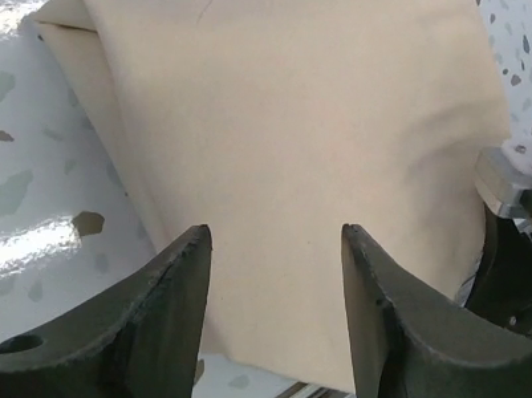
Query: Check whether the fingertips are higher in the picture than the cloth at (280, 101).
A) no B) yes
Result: A)
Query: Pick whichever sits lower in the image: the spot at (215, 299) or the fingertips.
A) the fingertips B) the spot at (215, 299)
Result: B)
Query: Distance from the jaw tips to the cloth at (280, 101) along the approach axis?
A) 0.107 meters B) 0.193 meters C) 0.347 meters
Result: A)
